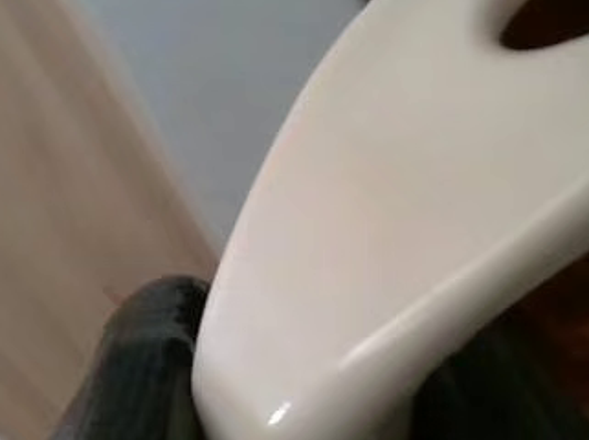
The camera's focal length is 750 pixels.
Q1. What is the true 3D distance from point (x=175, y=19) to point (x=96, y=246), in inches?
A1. 25.8

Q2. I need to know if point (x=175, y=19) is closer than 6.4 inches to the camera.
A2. no

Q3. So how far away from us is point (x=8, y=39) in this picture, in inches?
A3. 32.2

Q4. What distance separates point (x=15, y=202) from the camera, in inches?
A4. 35.9

